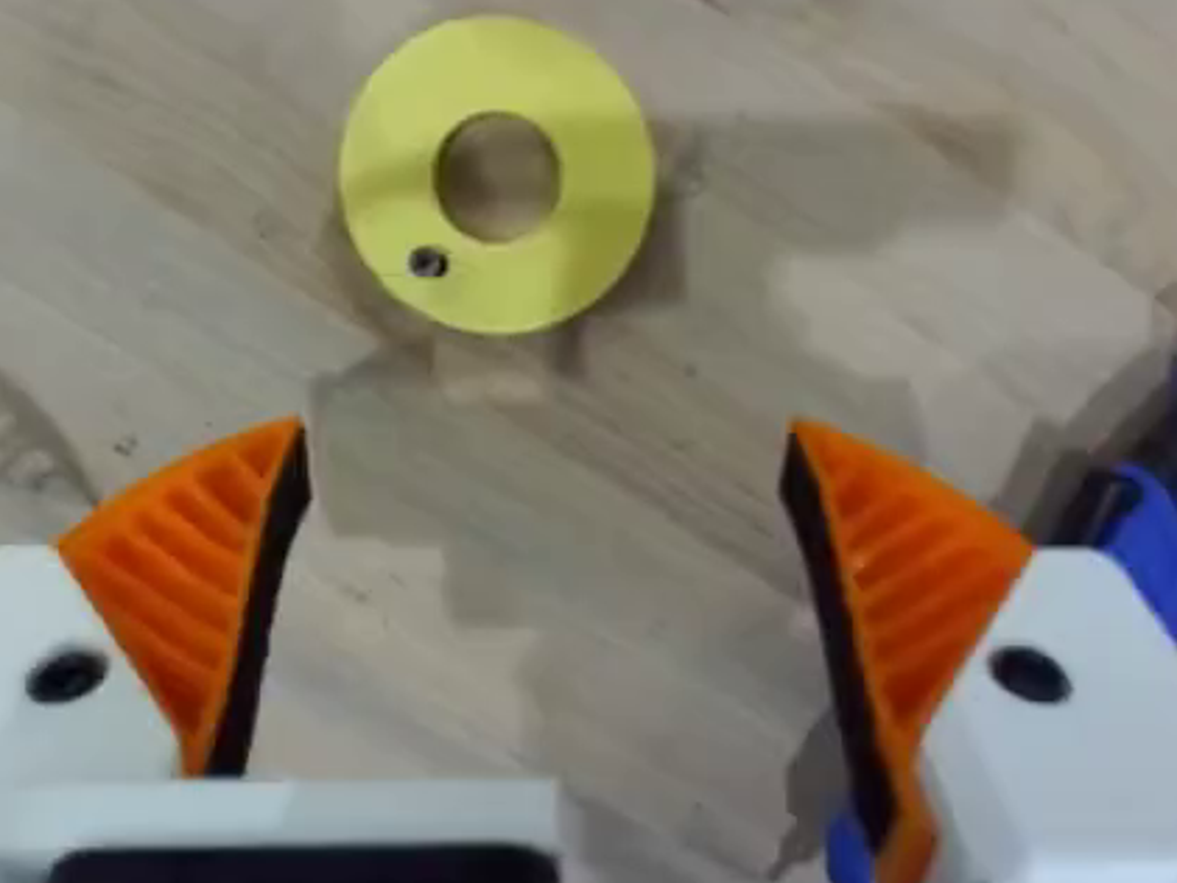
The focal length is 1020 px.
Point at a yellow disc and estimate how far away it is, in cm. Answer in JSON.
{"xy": [490, 62], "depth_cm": 28.0}
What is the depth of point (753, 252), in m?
0.30
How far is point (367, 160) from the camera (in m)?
0.28
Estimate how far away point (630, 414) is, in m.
0.32
